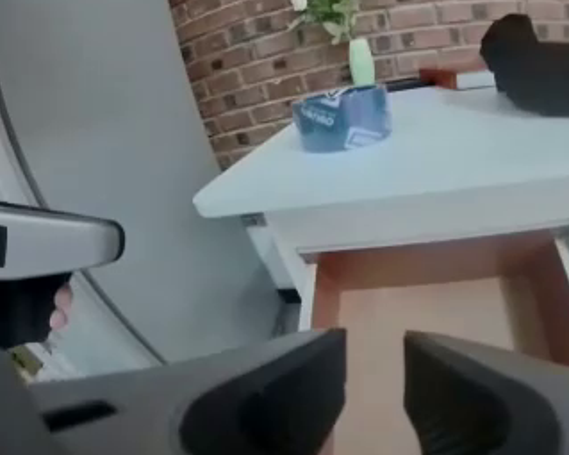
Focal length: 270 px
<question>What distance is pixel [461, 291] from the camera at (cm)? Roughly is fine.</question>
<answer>Close to 30 centimeters.</answer>
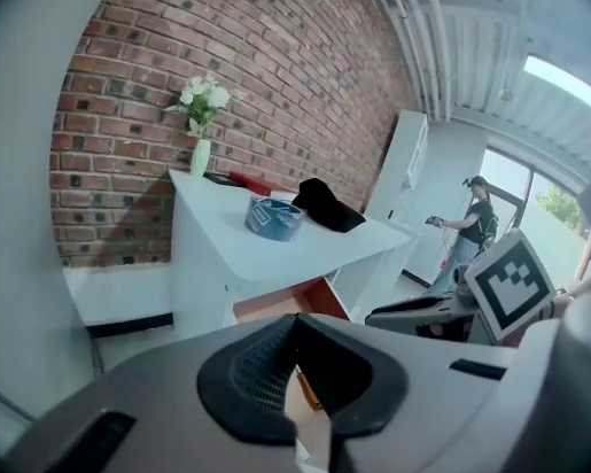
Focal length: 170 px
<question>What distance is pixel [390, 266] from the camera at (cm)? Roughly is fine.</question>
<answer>Close to 159 centimeters.</answer>
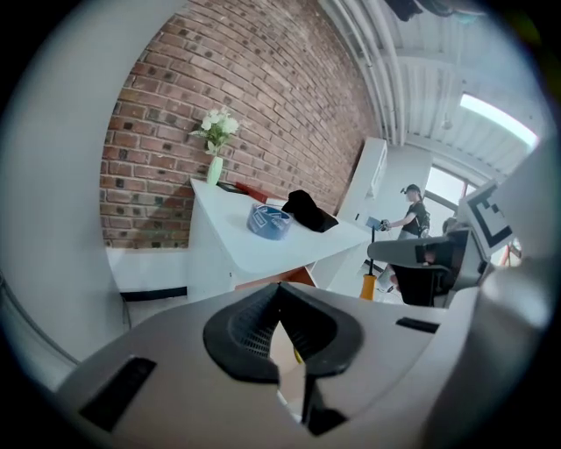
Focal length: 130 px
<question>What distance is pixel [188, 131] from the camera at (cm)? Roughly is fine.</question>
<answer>Close to 43 centimeters.</answer>
